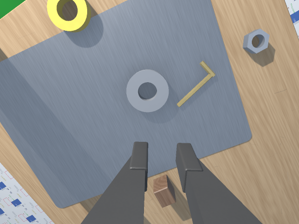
Operator: By how much does the camera's distance to the surface at (88,185) exceed its distance to the hex key @ (199,84)? Report lengths in cm. Just the number.
Robot: 6.9
Operator: Is the block @ (164,191) out past 20 cm from the camera?
Robot: yes
Operator: Estimate the camera's range to the nut @ (262,41). Report lengths in cm. Just the number.
Robot: 31.3
Operator: Between the surface at (174,1) and the surface at (73,138), what's closest to the camera?
Robot: surface at (174,1)
Operator: What distance separates the surface at (266,135) from the camera? Report lengths in cm. Just the number.
Robot: 36.6
Operator: What's the camera depth reading for the surface at (160,189)? Report lengths in cm. Just the number.
Robot: 35.6
